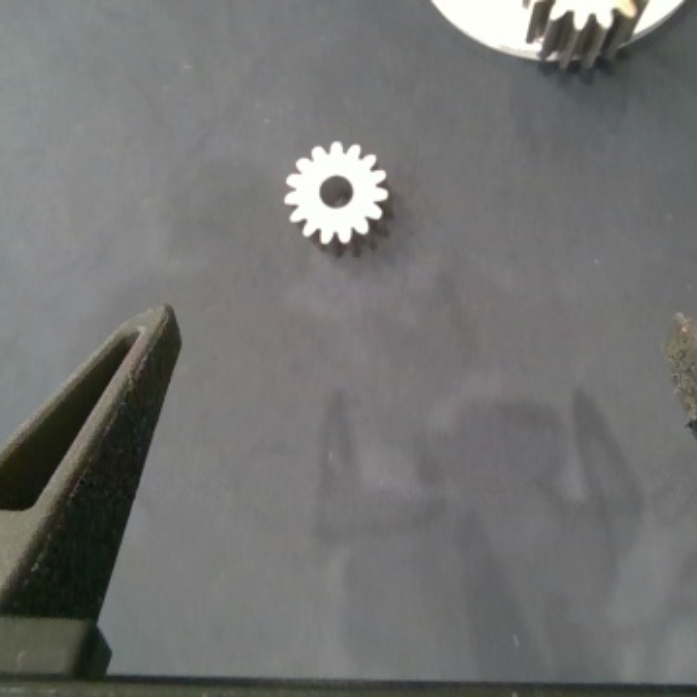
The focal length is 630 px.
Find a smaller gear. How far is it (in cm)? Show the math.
Location: (337, 194)
Edges: (289, 192), (386, 192)
Apparent size = 386 - 289 = 97 px
Real size ≈ 4.1 cm
Distance = focal length × real size / apparent size = 630 × 4.1 / 97 = 26.6 cm
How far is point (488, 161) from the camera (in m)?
0.28
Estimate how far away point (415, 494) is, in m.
0.27
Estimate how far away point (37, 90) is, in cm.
30.7
